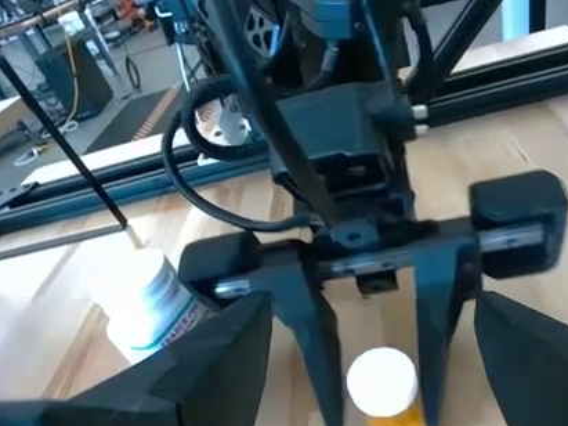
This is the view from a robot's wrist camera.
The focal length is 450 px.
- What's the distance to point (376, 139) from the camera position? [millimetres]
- about 172 millimetres
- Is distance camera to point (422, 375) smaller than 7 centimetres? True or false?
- false
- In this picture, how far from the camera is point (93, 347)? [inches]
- about 13.0 inches
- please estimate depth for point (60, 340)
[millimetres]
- about 350 millimetres
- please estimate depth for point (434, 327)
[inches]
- about 7.0 inches
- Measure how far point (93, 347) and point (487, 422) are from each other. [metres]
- about 0.267 metres
